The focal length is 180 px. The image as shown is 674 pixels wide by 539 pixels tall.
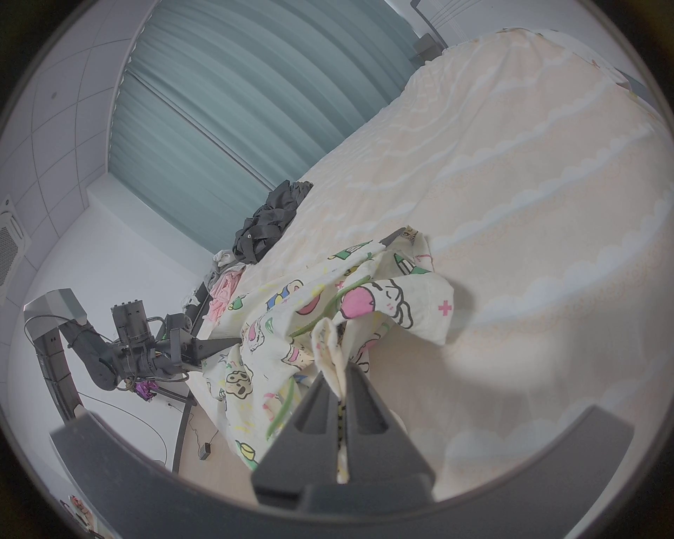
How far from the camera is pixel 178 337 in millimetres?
191

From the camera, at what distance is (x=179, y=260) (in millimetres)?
2025

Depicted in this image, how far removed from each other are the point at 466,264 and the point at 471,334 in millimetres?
54

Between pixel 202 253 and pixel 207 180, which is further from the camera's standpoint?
pixel 202 253

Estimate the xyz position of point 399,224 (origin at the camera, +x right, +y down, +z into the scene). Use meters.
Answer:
(0.072, -0.053, 0.200)

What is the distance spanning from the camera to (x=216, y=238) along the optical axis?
2186 millimetres

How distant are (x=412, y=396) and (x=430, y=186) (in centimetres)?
21.3

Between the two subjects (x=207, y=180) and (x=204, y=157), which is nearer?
(x=204, y=157)

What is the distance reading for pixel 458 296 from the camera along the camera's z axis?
11.1 centimetres

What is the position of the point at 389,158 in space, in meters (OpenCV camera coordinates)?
(0.104, -0.222, 0.319)

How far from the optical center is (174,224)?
6.628 ft

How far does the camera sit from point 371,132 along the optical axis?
2.079 feet

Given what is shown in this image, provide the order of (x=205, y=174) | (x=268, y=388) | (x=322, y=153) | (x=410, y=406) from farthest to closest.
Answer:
(x=205, y=174) → (x=322, y=153) → (x=268, y=388) → (x=410, y=406)

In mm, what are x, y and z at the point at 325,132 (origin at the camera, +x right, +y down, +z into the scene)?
(-83, -1062, 1204)

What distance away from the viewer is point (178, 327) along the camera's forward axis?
8.86 inches

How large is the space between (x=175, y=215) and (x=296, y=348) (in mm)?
2927

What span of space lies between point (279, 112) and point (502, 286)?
5.486 feet

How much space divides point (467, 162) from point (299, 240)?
0.345 m

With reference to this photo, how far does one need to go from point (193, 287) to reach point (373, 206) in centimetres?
285.4

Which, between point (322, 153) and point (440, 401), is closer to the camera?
point (440, 401)

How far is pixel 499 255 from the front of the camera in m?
0.101

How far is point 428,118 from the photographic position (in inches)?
11.23

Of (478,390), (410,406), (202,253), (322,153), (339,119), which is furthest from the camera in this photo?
(202,253)
